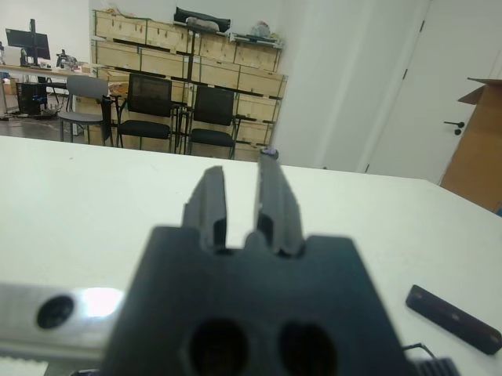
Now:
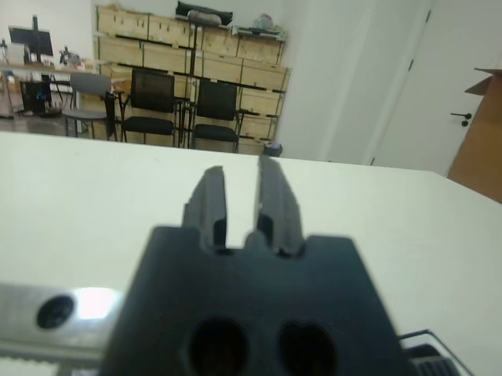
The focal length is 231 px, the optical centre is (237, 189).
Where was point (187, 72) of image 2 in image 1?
[185, 77]
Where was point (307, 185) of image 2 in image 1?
[303, 192]
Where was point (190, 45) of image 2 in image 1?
[188, 51]
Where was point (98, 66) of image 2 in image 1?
[95, 69]
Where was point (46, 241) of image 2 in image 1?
[39, 248]
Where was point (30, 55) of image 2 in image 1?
[27, 57]
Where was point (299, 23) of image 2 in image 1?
[295, 32]
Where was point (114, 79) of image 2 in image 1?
[111, 83]
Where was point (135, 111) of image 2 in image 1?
[131, 115]
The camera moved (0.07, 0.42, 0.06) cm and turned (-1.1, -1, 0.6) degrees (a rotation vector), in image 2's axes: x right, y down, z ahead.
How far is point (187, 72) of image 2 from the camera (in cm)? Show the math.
Match in image 1: (185, 77)
Lens distortion: small
Without the rotation = (185, 77) rotated by (1.1, 1, -0.6) degrees = (188, 72)
Shift in x = 188 − 187 = 1 px, too small to triangulate
Estimated depth ≈ 242.6 cm
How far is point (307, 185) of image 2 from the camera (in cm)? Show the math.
Match in image 1: (303, 192)
Lens distortion: small
Without the rotation = (303, 192) rotated by (1.1, 1, -0.6) degrees = (307, 187)
Shift in y = 187 − 185 = 2 px, too small to triangulate
Estimated depth ≈ 52.1 cm
